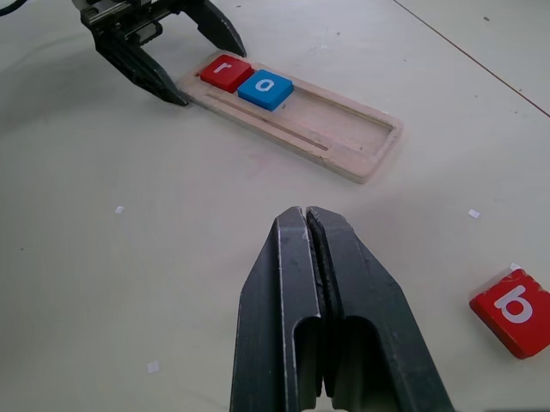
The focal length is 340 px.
With the gripper opened to 0.08 m, will the blue block near <266, 89> fit between the fingers?
Yes

